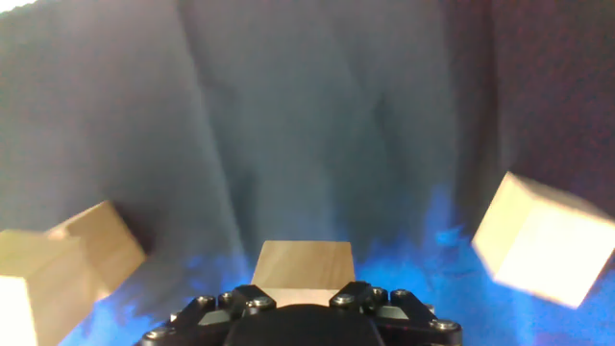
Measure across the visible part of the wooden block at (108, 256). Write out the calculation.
Actual size ≈ 6.1 cm
Endpoints: (76, 215), (126, 279)
Size in pixels = sqrt((126 - 76)^2 + (279 - 215)^2) = 81 px
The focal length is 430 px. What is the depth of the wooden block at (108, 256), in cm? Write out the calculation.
Distance = focal length * actual size / size in pixels = 430 * 6.1 / 81 = 32.4 cm
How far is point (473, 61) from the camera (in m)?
0.30
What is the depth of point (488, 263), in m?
0.30
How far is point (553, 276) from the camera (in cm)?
27.9
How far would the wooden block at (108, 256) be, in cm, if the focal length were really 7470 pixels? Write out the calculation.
Distance = focal length * actual size / size in pixels = 7470 * 6.1 / 81 = 562.6 cm
